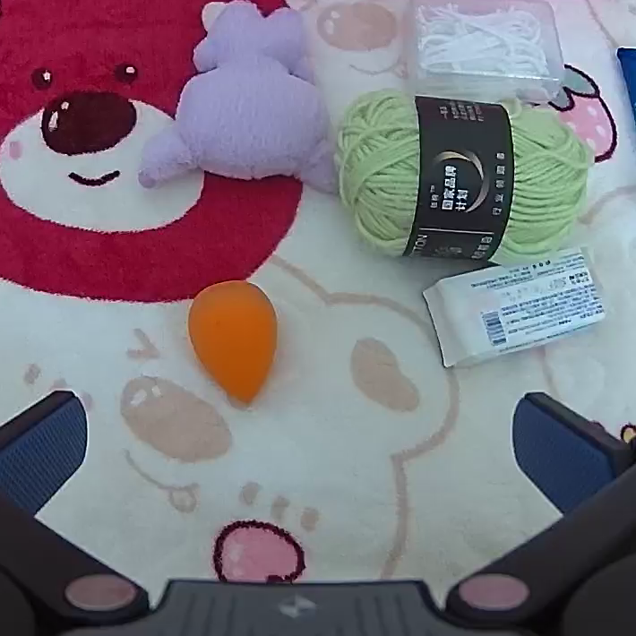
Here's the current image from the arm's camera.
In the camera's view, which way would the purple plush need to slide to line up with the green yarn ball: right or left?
right
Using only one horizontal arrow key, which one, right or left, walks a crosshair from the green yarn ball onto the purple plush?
left
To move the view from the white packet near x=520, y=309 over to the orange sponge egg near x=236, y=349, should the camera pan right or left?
left
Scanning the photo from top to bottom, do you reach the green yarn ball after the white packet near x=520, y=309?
no
